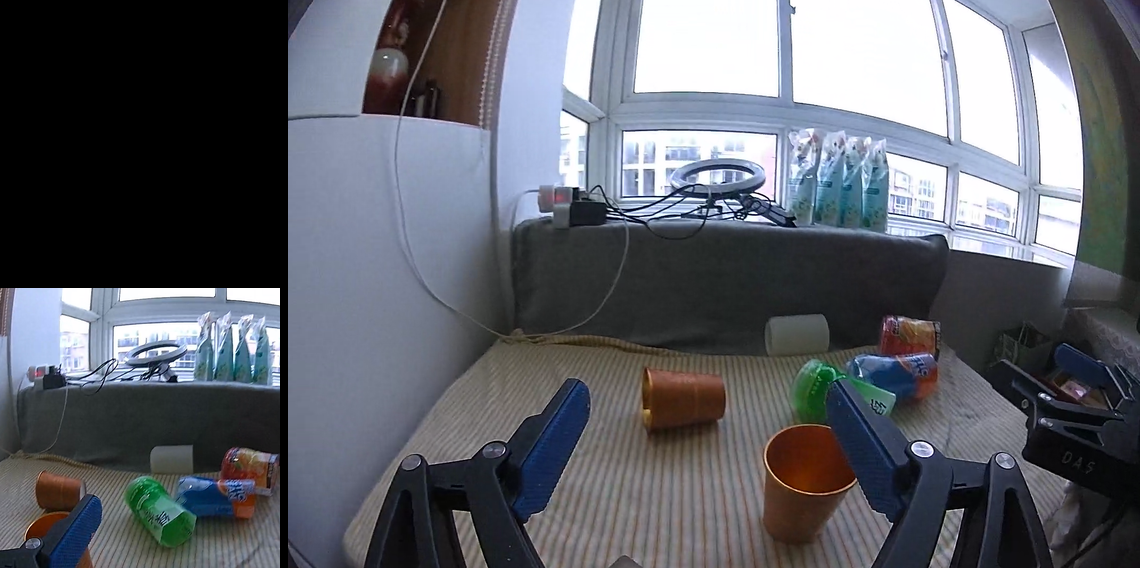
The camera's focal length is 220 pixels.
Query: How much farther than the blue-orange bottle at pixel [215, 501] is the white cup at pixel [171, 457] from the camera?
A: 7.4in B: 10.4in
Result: A
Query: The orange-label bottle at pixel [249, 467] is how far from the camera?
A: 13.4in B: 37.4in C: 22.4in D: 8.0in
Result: A
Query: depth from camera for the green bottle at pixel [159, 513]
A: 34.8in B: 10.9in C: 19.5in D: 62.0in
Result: B
